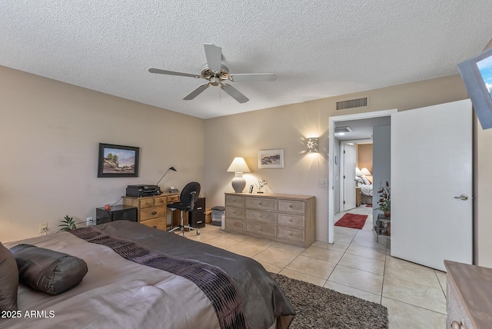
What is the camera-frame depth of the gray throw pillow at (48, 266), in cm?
106.2
